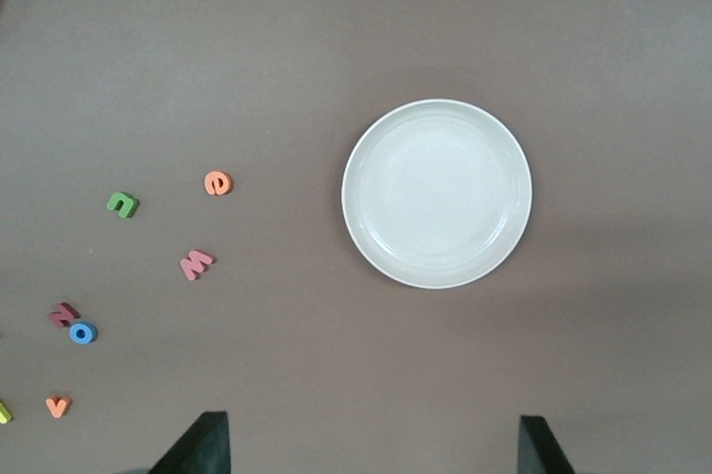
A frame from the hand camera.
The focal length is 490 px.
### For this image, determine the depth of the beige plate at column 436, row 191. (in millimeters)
About 533 mm

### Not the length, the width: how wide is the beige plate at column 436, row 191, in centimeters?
About 19.9 cm

